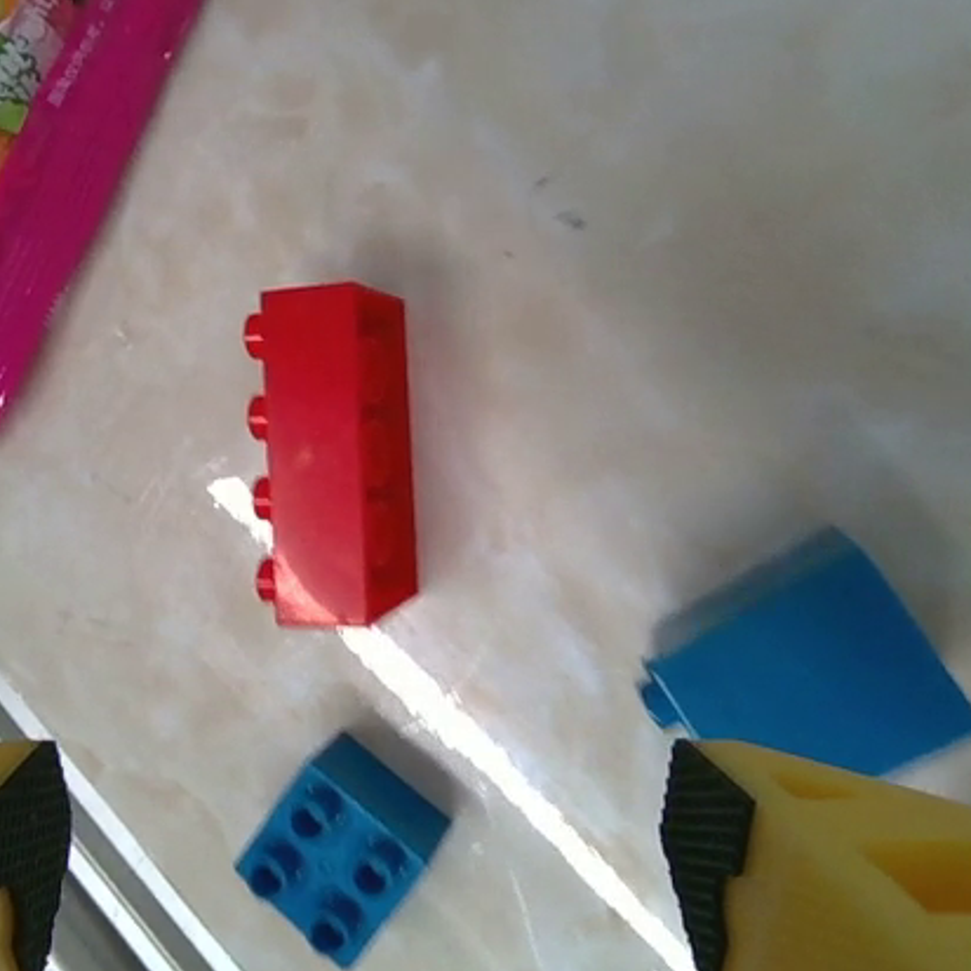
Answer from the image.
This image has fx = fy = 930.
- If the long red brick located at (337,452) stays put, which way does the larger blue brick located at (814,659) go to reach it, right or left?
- Left
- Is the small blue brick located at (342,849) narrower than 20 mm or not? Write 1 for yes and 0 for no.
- 0
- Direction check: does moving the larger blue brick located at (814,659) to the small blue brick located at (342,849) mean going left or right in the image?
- Left
